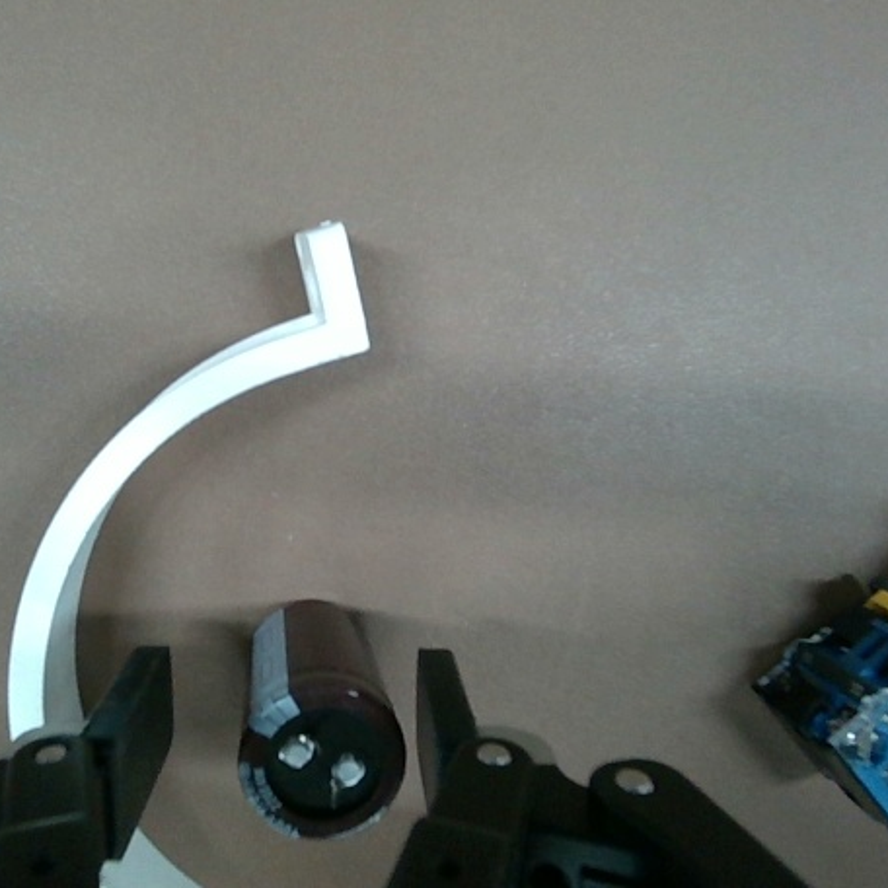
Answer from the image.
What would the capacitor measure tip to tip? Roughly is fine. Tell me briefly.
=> 2 inches.
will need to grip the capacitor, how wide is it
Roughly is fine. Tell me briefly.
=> roughly 1 inch
